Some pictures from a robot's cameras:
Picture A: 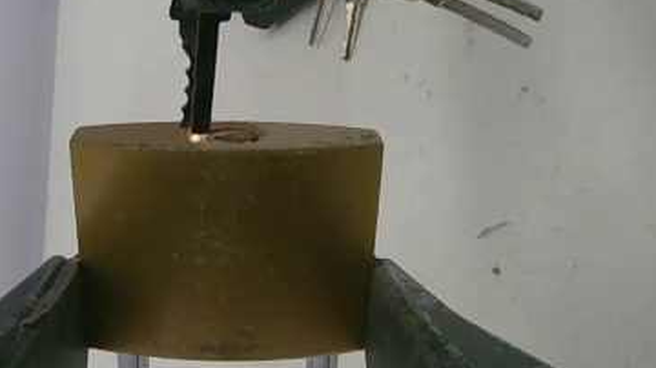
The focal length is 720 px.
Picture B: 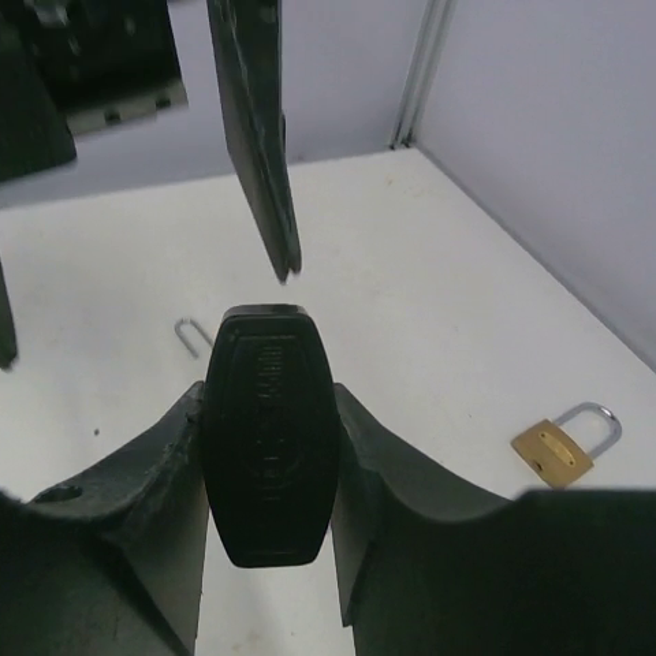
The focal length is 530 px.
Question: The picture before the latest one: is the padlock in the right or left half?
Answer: Left.

